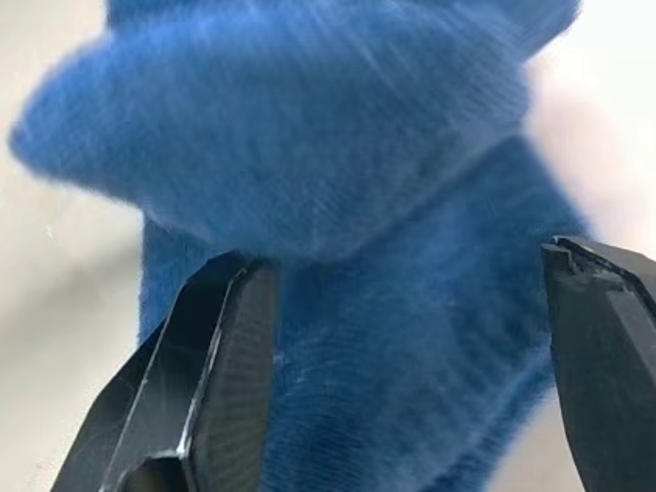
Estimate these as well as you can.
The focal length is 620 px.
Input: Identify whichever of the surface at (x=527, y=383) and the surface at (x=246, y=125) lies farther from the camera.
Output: The surface at (x=527, y=383)
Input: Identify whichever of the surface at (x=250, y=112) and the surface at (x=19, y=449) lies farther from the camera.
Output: The surface at (x=19, y=449)
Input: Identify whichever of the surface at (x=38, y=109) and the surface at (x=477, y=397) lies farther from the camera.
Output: The surface at (x=477, y=397)
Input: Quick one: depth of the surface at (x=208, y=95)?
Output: 2.9 in
